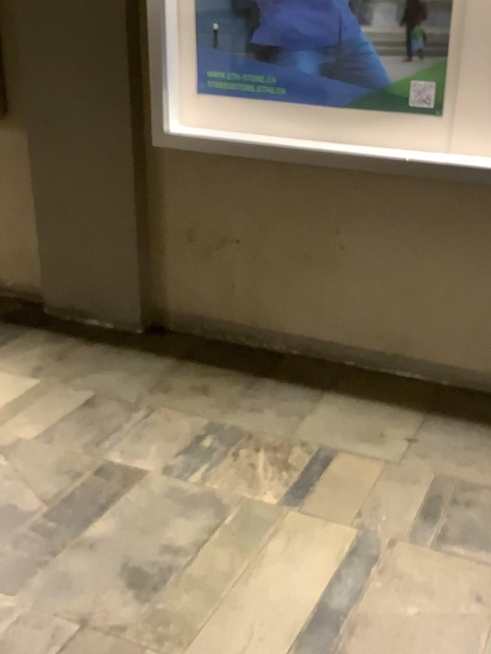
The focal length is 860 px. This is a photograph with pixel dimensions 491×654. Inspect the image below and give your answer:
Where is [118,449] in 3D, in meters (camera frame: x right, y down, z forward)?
(-0.37, 0.36, 2.54)

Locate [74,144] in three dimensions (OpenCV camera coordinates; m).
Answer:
(-0.62, -0.66, 3.15)

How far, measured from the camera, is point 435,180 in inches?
107

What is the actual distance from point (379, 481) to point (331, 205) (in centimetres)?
100

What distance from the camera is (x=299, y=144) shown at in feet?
8.82

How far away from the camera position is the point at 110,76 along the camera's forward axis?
2978 millimetres

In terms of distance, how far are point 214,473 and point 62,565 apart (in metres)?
0.54

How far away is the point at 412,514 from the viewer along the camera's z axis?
223cm

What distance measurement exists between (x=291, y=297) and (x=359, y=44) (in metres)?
0.91

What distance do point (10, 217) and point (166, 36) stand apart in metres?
1.08

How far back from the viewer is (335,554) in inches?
82.0

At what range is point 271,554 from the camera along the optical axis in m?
2.08

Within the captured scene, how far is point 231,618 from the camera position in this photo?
1.88 m

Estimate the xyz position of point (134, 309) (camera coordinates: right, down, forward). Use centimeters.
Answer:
(-42, -7, 330)

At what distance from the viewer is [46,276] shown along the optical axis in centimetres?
344

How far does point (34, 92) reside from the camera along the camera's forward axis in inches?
124

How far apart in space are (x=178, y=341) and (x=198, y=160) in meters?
0.68
